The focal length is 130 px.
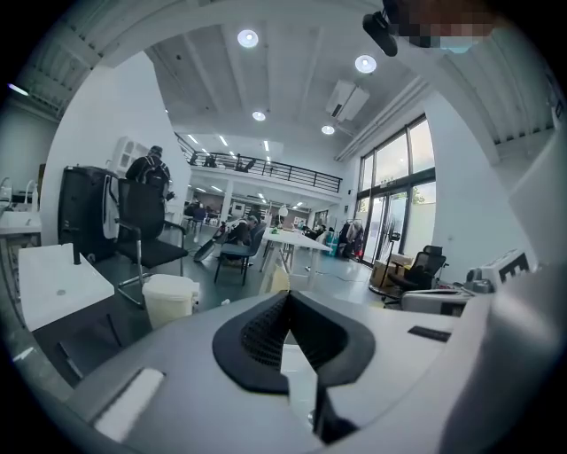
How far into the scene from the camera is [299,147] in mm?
5691

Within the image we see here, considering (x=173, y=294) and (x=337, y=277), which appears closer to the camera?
(x=173, y=294)

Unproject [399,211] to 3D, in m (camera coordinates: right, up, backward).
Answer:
(3.069, 0.371, -2.970)

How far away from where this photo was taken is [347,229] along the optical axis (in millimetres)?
4476

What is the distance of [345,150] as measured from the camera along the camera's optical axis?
16.308ft

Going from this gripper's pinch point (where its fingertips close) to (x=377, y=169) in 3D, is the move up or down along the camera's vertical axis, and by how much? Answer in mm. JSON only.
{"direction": "up", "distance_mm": 2021}

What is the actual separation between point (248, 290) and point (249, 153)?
6603 mm

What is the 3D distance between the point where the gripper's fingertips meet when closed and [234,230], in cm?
200.8

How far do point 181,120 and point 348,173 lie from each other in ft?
27.188

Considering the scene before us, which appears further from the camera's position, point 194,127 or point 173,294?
point 194,127

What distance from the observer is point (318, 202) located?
6439mm

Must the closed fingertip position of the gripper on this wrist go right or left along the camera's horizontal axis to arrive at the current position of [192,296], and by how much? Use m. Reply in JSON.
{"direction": "left", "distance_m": 0.523}

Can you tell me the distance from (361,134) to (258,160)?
4583 millimetres

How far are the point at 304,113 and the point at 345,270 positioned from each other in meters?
5.884

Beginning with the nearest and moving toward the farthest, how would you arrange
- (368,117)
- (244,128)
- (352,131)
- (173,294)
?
(173,294) → (368,117) → (352,131) → (244,128)

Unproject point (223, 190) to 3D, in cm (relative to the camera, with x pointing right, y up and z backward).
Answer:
(-306.0, 174.6, -621.1)

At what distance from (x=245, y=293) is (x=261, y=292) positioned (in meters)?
0.393

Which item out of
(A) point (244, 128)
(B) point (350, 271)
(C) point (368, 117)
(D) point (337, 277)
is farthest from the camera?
(A) point (244, 128)

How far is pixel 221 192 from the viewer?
6270mm

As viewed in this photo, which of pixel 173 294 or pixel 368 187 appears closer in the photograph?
pixel 173 294

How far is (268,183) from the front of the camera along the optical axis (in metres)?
5.701

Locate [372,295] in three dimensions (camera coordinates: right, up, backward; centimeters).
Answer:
(141.0, -114.2, -179.7)

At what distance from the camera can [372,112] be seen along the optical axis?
3.319 m

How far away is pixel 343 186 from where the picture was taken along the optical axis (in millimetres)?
5749

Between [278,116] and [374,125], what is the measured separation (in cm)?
386.4

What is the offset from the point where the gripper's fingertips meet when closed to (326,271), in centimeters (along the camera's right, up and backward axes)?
(87.9, -95.1, -262.4)

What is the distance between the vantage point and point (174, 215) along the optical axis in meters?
3.392
